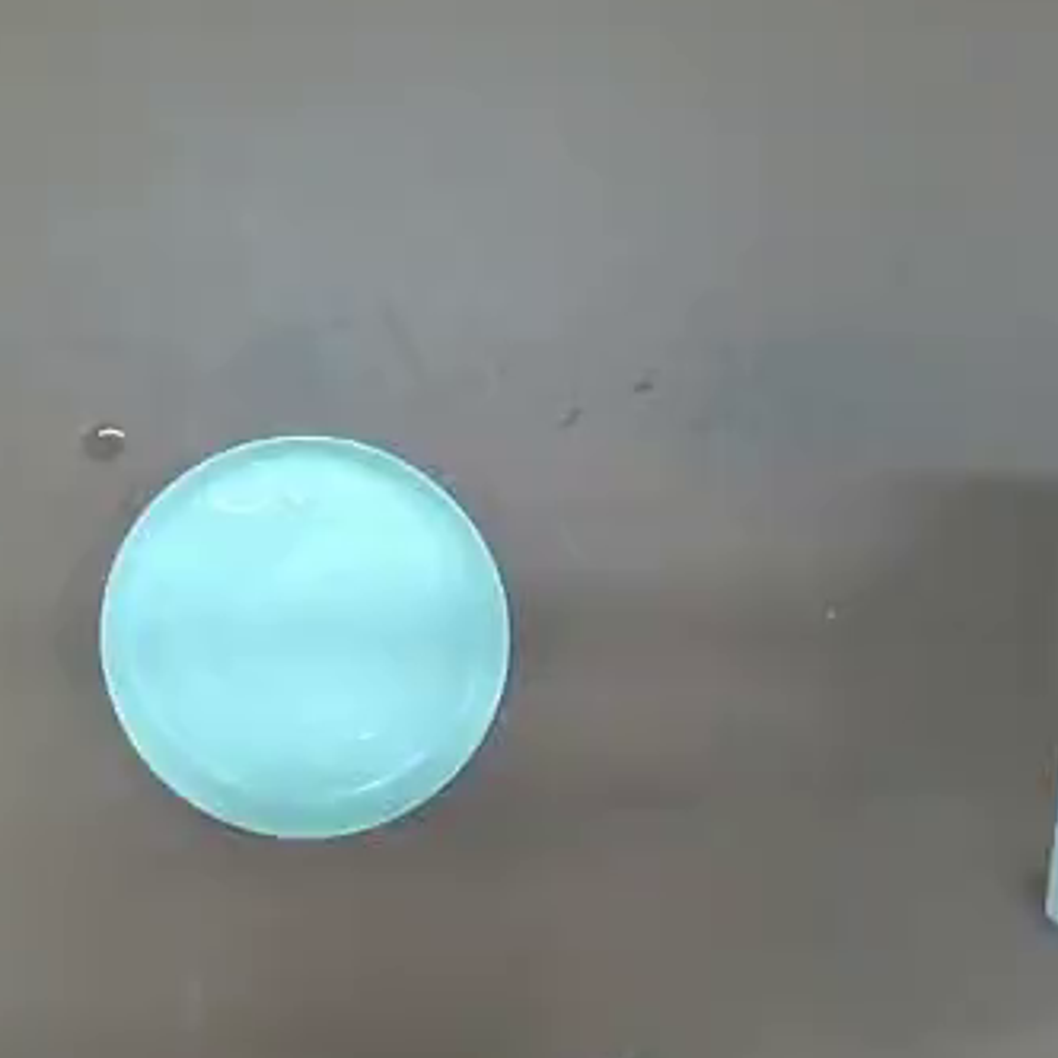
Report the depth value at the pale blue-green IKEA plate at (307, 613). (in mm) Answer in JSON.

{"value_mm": 570}

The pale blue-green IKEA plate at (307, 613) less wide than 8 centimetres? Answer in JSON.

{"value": false}

